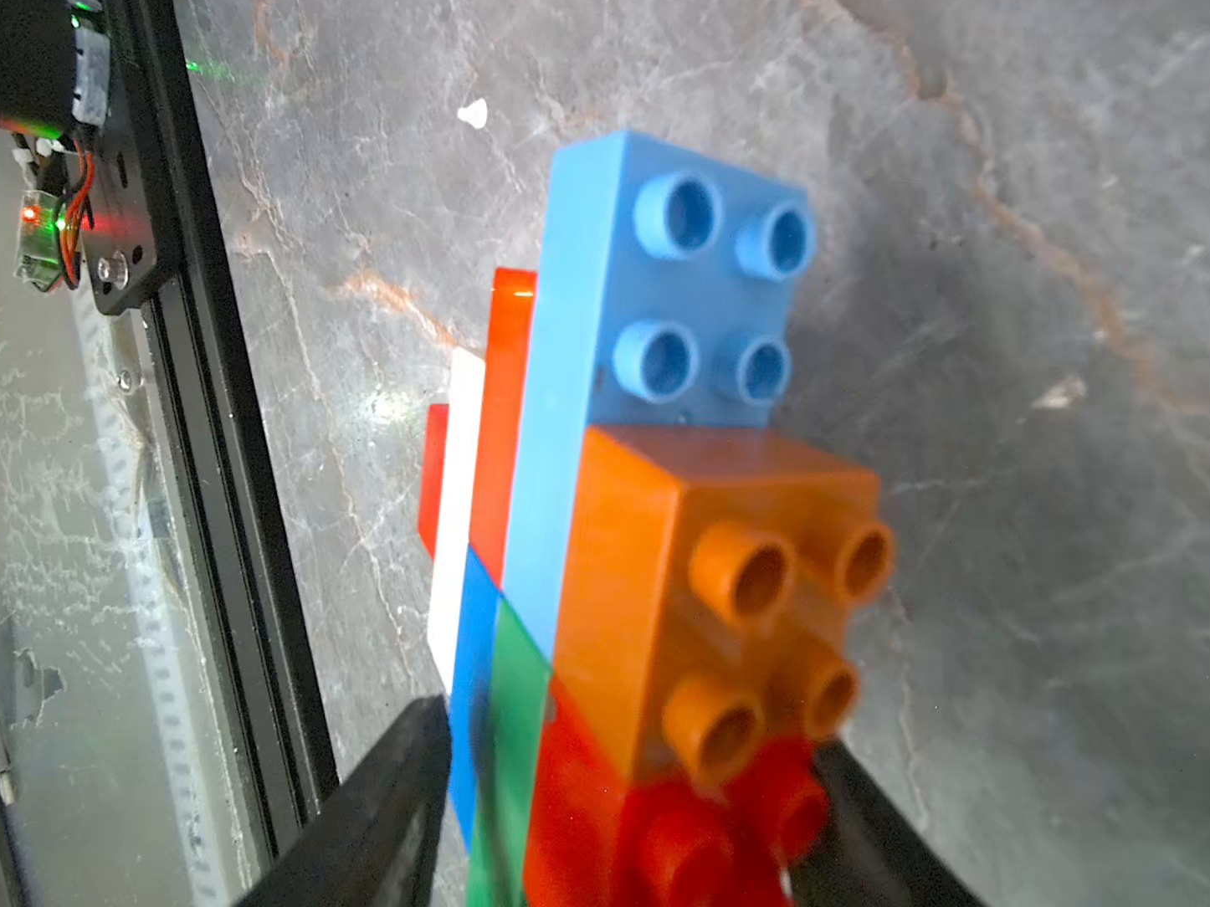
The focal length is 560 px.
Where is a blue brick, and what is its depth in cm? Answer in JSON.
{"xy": [679, 243], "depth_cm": 6.7}
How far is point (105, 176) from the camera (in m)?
0.245
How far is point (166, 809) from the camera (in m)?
0.286
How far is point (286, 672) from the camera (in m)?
0.223
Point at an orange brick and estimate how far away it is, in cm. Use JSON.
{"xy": [667, 650], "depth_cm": 5.9}
